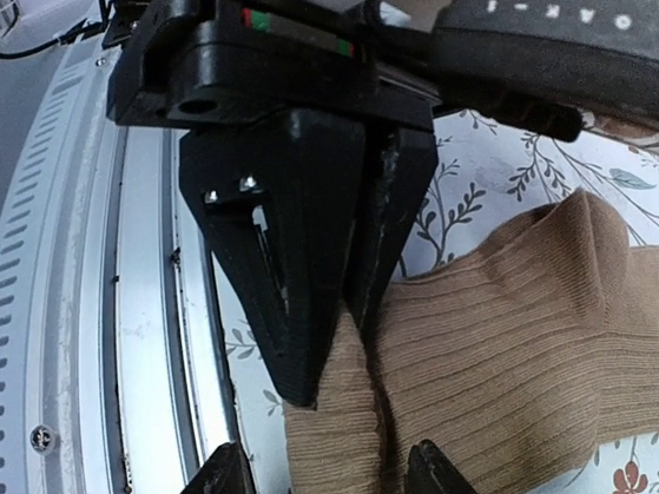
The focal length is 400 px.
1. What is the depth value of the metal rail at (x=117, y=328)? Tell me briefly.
Approximately 14 centimeters.
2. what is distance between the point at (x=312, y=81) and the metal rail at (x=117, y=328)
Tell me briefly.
Best guess: 12 centimeters.
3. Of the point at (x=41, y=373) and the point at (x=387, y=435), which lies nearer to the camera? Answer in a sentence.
Pretty sure it's the point at (x=387, y=435).
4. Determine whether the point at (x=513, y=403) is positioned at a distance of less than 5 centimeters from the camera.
no
